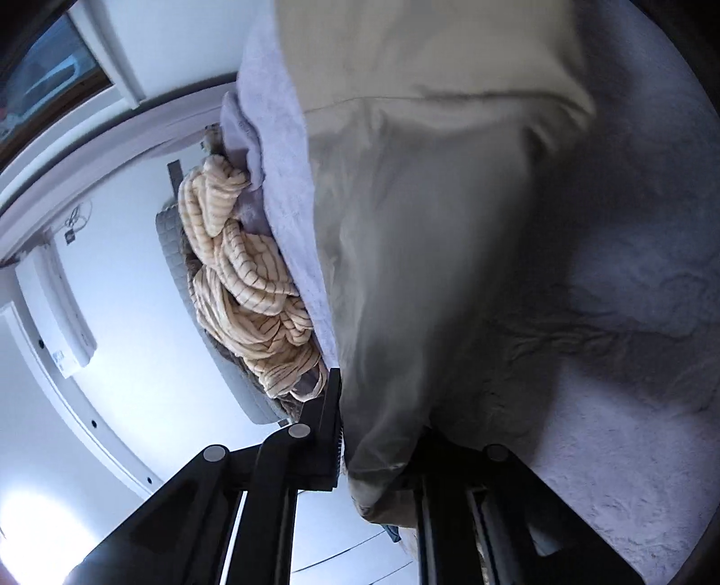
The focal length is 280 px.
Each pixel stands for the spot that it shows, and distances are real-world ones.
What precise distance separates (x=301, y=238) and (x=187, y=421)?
197.5 centimetres

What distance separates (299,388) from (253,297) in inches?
10.09

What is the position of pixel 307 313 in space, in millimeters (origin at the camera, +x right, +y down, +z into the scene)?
(-91, 11, 550)

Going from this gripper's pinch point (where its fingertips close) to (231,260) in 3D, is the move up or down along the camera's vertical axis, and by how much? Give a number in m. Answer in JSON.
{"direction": "up", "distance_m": 0.122}

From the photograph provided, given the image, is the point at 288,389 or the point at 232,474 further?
the point at 288,389

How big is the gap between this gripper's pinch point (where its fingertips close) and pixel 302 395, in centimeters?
53.4

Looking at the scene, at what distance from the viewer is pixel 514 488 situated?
0.052m

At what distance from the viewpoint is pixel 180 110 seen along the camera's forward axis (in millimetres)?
745

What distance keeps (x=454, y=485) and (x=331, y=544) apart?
234.5 centimetres

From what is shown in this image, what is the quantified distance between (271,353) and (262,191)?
328mm

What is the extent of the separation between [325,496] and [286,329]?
212.4 centimetres

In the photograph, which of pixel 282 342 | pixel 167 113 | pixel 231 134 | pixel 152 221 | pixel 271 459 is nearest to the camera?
pixel 271 459

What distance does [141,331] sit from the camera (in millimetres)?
1371

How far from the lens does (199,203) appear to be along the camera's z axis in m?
0.422

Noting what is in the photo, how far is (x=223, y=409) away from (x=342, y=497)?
1.244 m

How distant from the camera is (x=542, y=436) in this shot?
80 millimetres

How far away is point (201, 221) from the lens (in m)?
0.441

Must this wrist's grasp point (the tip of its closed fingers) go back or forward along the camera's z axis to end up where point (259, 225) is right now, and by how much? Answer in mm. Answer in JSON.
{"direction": "forward", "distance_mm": 319}

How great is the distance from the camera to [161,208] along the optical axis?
126.0cm

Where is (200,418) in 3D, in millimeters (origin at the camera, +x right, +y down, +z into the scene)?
(-1106, 803, 1684)

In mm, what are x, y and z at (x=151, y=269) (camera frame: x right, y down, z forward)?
(-1192, -224, 1318)

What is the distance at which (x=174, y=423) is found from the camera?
159.8 centimetres

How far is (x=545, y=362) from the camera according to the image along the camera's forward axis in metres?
0.075

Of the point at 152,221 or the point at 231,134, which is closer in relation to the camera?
the point at 231,134

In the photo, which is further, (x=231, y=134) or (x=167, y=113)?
(x=167, y=113)

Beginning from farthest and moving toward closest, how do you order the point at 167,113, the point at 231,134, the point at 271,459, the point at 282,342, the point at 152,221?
1. the point at 152,221
2. the point at 167,113
3. the point at 282,342
4. the point at 231,134
5. the point at 271,459

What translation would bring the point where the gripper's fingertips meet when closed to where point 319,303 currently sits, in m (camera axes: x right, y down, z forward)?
(-0.049, -0.042, 0.261)
